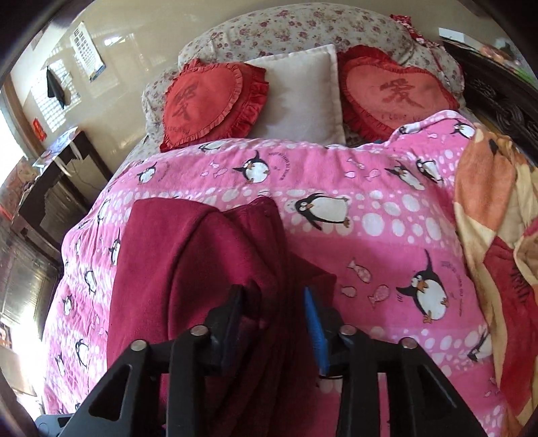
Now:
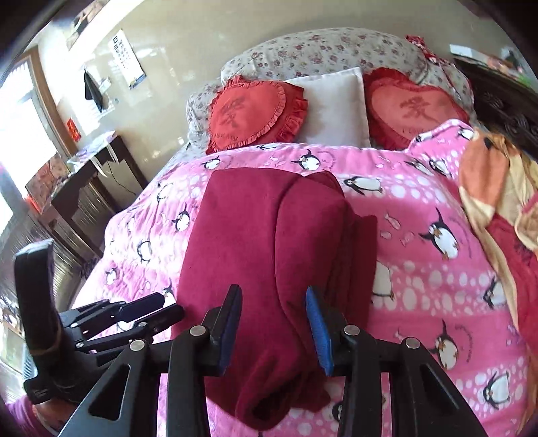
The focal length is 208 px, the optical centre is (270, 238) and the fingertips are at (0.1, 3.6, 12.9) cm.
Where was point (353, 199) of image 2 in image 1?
[305, 237]
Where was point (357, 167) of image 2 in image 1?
[319, 177]
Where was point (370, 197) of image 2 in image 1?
[331, 234]
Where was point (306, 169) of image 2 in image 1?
[250, 181]
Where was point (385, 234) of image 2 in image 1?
[348, 290]
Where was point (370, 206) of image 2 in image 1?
[329, 250]
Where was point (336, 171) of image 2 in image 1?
[289, 185]
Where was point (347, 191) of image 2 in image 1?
[297, 223]
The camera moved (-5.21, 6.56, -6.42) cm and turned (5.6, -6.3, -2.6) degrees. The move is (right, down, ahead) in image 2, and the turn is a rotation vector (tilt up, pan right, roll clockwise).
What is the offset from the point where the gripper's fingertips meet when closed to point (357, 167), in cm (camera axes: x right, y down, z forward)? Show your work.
Match in image 1: (319, 177)
Lens distortion: too large to triangulate
Depth by eye: about 28.9 cm
Right of the camera: about 13.6 cm
Down from the camera: about -11.1 cm
Offset = (right, down, depth) - fingertips = (13.6, -11.1, 28.9) - (0.1, 3.6, 12.9) = (13.5, -14.7, 16.0) cm
Between the fingers? no
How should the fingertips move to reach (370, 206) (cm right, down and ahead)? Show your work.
Match in image 1: (329, 250)
Lens distortion: small
Corrected for the turn = (329, 250) rotated by (-5.6, 6.3, 2.6) degrees = (354, 275)
Parallax in y = 275 - 206 = 69 px
Pixels from centre = 275 - 238 = 37 px
Depth = (focal length * move down - pixels from centre * move ahead) / parallax = (208 * 6.56 - 37 * (-6.42)) / 69 = (1364.48 - (-237.54)) / 69 = 1602.02 / 69 = 23.2 cm
Right of the camera: about 12.3 cm
Down from the camera: about -3.9 cm
Offset = (right, down, depth) - fingertips = (12.3, -3.9, 23.2) - (0.1, 3.6, 12.9) = (12.2, -7.5, 10.3) cm
Between the fingers? no
